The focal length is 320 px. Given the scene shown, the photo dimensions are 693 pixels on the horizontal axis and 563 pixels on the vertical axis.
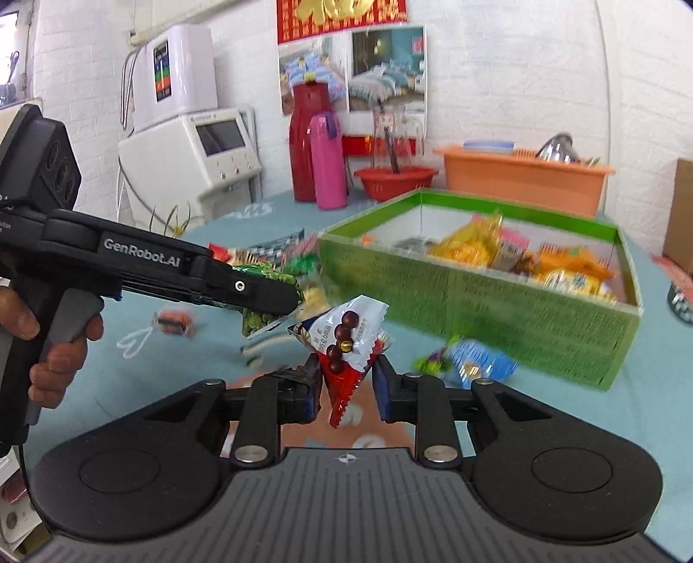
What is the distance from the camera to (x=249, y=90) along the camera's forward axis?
2.619 ft

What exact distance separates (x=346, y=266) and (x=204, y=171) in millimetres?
610

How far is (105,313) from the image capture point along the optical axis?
1.108ft

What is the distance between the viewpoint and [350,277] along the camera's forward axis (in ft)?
0.94

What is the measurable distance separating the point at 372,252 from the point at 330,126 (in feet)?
1.36

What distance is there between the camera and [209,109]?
29.70 inches

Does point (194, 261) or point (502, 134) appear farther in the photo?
point (502, 134)

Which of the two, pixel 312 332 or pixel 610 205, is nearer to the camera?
pixel 312 332

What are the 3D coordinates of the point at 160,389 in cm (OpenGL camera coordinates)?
(-15.3, -8.8, -21.9)

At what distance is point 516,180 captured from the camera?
1.412 ft

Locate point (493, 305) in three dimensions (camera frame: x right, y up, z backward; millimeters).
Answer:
(99, -16, -206)

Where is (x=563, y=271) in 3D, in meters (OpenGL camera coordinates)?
(0.159, 0.007, -0.201)

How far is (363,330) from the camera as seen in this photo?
120 mm

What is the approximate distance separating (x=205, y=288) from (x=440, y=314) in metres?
0.18

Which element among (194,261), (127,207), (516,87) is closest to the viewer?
(194,261)

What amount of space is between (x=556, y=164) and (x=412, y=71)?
0.41 meters

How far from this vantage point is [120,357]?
25.6 cm

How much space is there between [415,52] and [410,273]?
2.021 ft

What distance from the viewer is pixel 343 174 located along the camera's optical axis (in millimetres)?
627

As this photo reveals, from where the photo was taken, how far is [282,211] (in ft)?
2.24

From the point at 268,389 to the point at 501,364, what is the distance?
164mm

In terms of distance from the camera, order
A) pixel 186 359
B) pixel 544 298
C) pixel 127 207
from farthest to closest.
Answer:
1. pixel 127 207
2. pixel 186 359
3. pixel 544 298
